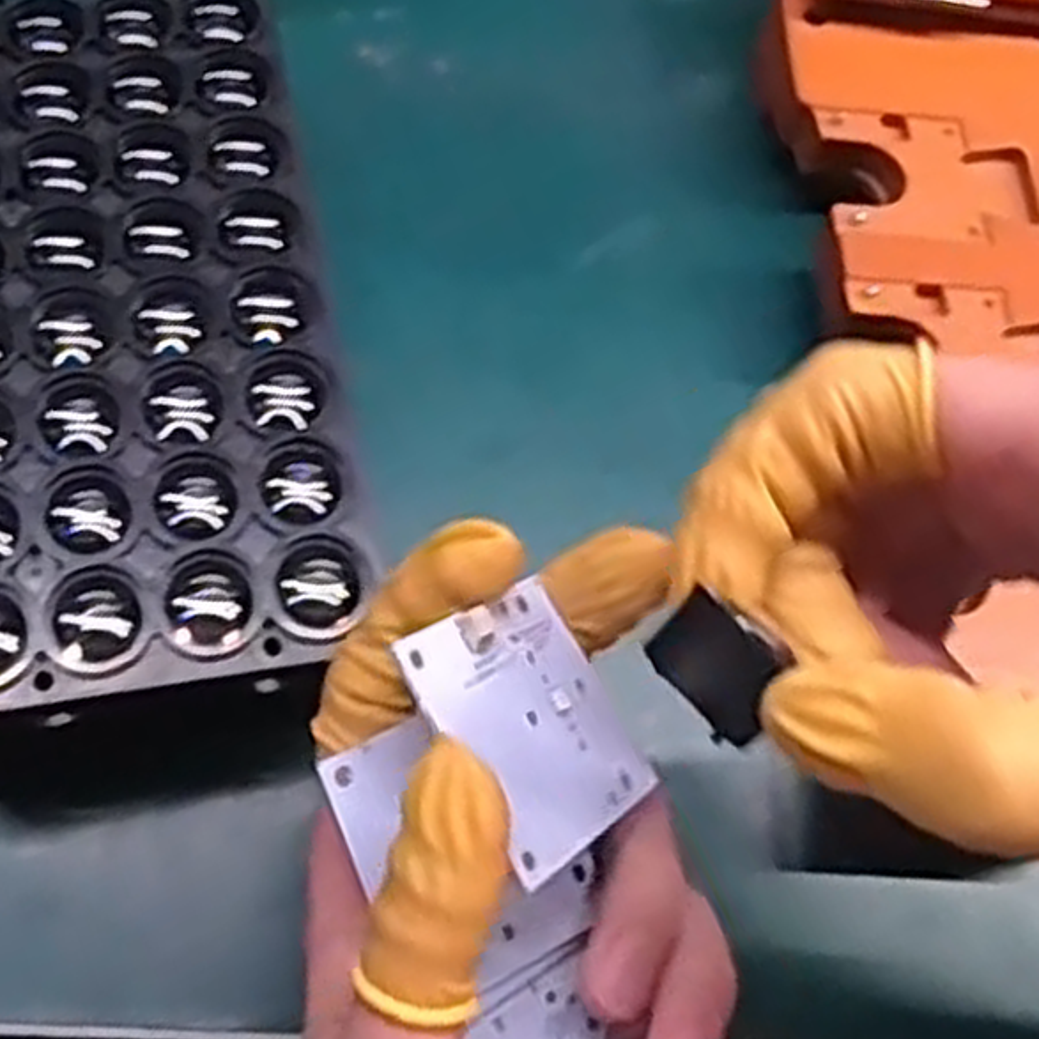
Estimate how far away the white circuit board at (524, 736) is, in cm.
23.7
